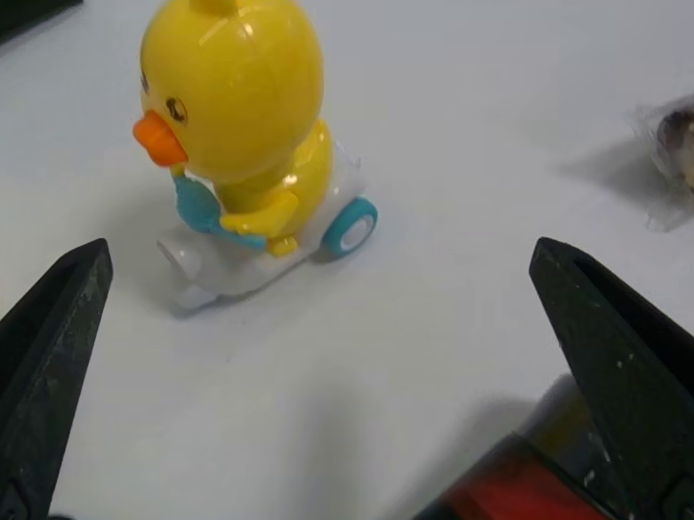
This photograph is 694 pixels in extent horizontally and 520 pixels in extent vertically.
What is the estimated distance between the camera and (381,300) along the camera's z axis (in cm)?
23.5

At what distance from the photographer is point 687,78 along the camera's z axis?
284 millimetres

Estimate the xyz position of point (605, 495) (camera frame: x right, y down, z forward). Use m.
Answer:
(0.065, 0.060, 0.154)

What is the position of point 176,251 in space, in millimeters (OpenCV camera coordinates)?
(-61, -3, 201)

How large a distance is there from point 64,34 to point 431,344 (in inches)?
11.06

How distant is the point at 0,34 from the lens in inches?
12.35

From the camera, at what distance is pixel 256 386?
218mm

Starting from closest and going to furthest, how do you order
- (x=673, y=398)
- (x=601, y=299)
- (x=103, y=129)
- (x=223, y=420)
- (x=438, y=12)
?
1. (x=673, y=398)
2. (x=601, y=299)
3. (x=223, y=420)
4. (x=103, y=129)
5. (x=438, y=12)

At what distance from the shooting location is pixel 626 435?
97 mm

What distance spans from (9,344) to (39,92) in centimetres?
27.2

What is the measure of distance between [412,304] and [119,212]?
142mm

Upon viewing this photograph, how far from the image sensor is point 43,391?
0.262ft

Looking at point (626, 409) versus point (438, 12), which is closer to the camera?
point (626, 409)

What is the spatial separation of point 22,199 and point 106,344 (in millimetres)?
98

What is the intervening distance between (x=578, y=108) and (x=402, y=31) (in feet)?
0.32

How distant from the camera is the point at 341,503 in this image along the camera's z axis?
0.20 m

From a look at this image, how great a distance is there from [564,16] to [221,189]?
21.9 cm

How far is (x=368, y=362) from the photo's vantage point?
0.728 feet

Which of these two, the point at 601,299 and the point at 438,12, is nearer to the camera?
the point at 601,299

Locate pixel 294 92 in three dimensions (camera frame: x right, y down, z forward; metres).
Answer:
(-0.014, -0.045, 0.156)

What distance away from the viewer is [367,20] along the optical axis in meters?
0.32

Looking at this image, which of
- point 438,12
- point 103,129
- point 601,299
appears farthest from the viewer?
point 438,12

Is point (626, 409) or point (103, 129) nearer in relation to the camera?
point (626, 409)
